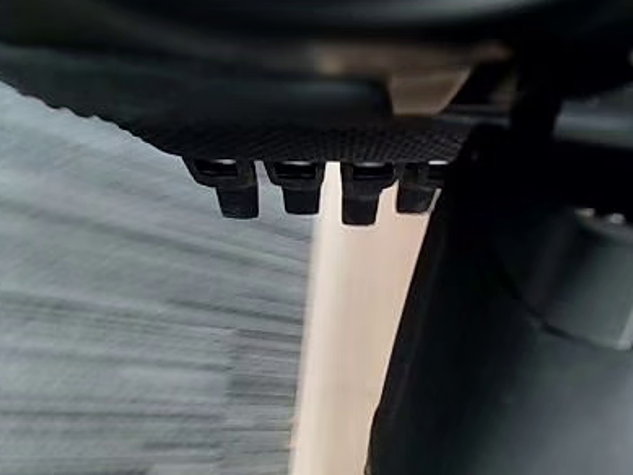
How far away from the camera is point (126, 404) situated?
1.937ft

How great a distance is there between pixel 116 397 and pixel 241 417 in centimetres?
17.3

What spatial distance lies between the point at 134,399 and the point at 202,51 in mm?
627

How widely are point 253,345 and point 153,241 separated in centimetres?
19.9

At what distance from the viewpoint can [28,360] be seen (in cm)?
54.2

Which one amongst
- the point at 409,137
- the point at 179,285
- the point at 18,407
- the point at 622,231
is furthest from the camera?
the point at 179,285

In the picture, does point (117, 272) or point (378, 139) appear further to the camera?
point (117, 272)

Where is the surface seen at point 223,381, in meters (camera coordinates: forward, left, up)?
(0.665, 0.129, -0.201)

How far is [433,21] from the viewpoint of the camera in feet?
0.148

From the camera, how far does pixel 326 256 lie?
2.480ft

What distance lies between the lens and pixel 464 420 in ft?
0.158

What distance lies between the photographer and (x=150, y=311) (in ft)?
2.043

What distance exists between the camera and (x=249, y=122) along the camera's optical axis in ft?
0.222

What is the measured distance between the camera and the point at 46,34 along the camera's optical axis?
0.051 metres

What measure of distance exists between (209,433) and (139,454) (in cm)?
9.2

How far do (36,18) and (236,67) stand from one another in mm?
18

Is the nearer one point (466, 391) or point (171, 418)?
point (466, 391)

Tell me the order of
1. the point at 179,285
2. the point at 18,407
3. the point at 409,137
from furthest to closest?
the point at 179,285 > the point at 18,407 > the point at 409,137

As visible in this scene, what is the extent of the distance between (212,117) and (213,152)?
0.020 meters

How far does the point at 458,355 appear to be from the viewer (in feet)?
0.160

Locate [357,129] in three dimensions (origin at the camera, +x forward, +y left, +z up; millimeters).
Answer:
(67, -5, 14)

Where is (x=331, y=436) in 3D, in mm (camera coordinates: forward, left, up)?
(680, -21, -290)
